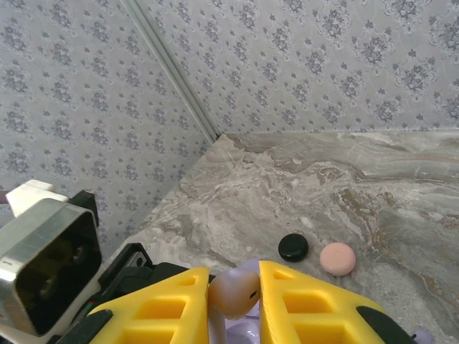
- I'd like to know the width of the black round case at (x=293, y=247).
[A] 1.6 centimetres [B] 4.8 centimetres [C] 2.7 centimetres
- [B]
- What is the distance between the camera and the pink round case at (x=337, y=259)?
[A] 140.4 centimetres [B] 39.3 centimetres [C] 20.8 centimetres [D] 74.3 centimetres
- [B]
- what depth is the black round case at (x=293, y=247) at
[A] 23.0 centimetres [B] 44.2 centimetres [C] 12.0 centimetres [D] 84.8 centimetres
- [B]
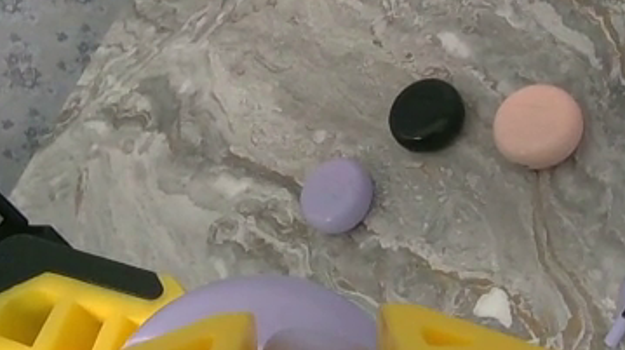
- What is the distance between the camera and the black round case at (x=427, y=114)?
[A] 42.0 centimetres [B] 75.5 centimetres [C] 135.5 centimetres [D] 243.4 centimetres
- [A]
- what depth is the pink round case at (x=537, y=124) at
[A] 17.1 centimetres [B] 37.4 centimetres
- [B]
